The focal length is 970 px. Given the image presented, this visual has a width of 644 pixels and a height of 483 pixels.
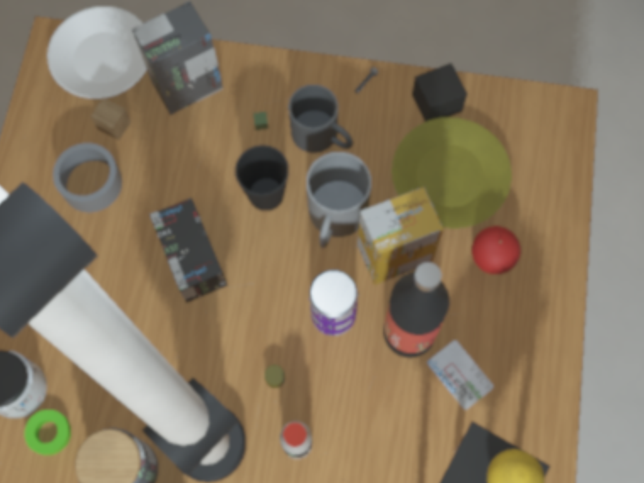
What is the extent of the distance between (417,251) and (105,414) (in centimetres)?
49.5

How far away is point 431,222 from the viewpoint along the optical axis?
1.30m

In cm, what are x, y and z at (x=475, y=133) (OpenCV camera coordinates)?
(23.7, -16.8, 149.9)

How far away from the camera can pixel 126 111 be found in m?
1.49

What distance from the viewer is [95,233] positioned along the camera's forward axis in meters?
1.47

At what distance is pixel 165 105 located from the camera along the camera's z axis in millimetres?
1525

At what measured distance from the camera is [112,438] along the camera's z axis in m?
1.25

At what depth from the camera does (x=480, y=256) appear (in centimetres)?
139.9

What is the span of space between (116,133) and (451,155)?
20.37 inches

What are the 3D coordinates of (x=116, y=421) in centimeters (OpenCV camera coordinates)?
(-28.9, 25.2, 138.5)

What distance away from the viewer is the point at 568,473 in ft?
4.45

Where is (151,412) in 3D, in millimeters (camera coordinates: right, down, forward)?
(-175, 176, 1015)

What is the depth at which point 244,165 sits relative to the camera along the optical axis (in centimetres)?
142.4

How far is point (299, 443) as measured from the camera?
127.2cm
